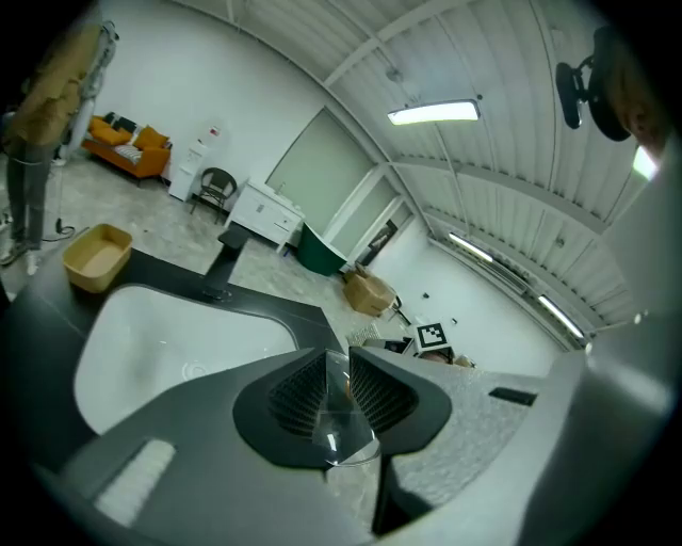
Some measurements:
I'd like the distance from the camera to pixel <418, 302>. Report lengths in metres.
4.590
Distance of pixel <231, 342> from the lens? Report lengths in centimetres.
31.2
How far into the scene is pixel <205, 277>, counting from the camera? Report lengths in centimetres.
23.3
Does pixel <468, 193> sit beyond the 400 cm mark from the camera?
No.
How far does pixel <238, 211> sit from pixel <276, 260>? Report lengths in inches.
37.3
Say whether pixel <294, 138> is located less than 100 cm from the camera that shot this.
No.
